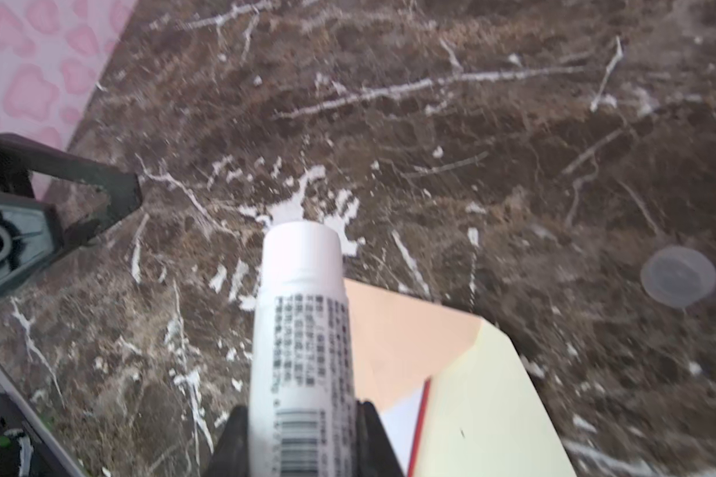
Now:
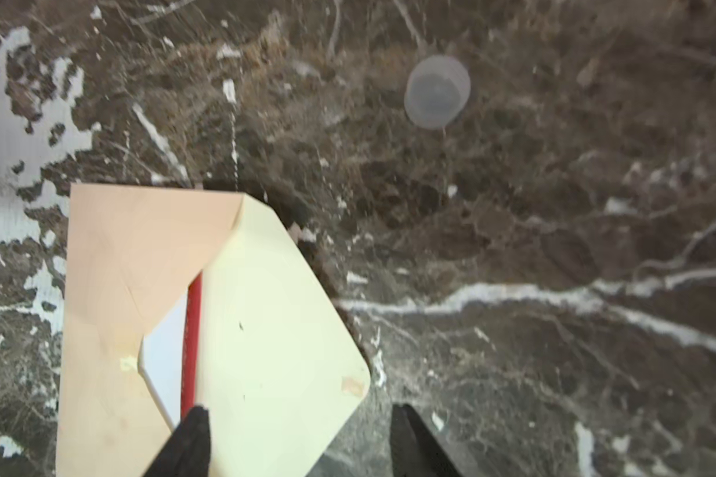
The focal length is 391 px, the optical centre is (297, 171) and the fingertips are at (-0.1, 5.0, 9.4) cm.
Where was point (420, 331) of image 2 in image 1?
out of view
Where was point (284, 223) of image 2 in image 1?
[517, 353]
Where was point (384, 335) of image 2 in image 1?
out of view
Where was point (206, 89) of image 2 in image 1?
[453, 231]
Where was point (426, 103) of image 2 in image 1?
[667, 283]
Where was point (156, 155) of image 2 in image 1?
[405, 271]
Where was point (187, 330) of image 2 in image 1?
[418, 421]
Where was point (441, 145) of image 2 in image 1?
[681, 323]
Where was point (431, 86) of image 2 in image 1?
[672, 270]
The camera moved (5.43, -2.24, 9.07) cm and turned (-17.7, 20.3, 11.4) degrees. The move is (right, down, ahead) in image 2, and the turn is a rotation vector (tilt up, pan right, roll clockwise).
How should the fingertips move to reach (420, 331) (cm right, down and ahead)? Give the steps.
Match in image 1: out of view, so can't triangulate
Estimated depth ~ 18.4 cm
Right of the camera ~ 5.8 cm
Down from the camera ~ 7.1 cm
From the fingertips = (right, down, depth) - fingertips = (5.8, 7.1, 18.4) - (-0.1, 5.0, 9.4) = (5.9, 2.1, 9.0) cm
Is that point where the fingertips would close? no
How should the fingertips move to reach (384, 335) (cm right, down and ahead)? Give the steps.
Match in image 1: out of view, so can't triangulate
Estimated depth ~ 18.8 cm
Right of the camera ~ 4.2 cm
Down from the camera ~ 7.4 cm
From the fingertips = (right, down, depth) - fingertips = (4.2, 7.4, 18.8) - (-0.1, 5.0, 9.4) = (4.3, 2.4, 9.4) cm
Is that point where the fingertips would close? no
